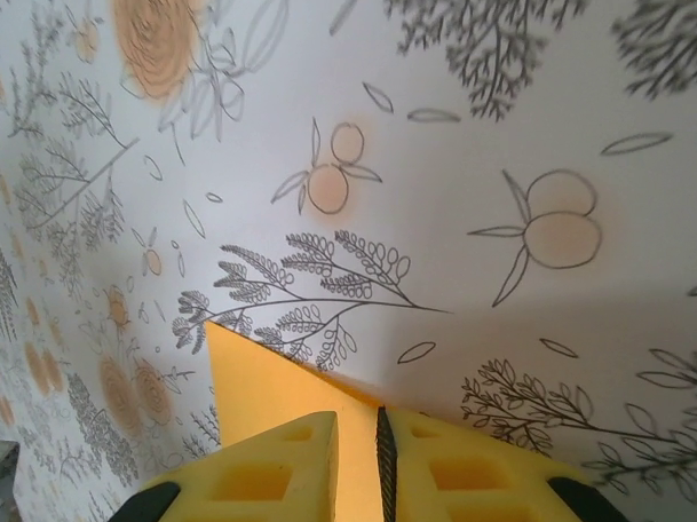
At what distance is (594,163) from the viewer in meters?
0.062

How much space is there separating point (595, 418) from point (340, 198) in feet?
0.200

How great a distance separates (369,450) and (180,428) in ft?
0.338

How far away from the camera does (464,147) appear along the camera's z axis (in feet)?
0.241

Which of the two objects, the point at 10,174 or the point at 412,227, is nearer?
the point at 412,227

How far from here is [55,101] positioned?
0.178 meters

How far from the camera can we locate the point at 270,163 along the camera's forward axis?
105mm

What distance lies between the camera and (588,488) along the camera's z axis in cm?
5.9

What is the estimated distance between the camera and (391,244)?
88 millimetres

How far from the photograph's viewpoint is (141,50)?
12.9 centimetres

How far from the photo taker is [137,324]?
179 millimetres

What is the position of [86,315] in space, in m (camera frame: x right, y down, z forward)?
(-0.127, 0.026, 0.217)

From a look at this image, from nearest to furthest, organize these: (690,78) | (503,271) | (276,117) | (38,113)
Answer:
1. (690,78)
2. (503,271)
3. (276,117)
4. (38,113)

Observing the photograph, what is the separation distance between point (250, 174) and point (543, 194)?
0.070 m

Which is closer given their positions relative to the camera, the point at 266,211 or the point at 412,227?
the point at 412,227

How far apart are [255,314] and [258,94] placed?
0.057m

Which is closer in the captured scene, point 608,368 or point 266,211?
point 608,368

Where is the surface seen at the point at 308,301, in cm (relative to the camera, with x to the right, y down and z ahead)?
(-1.0, 1.0, 10.8)

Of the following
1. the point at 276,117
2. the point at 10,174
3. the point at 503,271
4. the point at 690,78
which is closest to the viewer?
the point at 690,78

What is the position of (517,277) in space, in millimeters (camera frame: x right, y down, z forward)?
(28, 3, 73)

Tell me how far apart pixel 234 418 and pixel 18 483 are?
1.764ft

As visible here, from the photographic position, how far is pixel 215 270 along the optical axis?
0.433ft
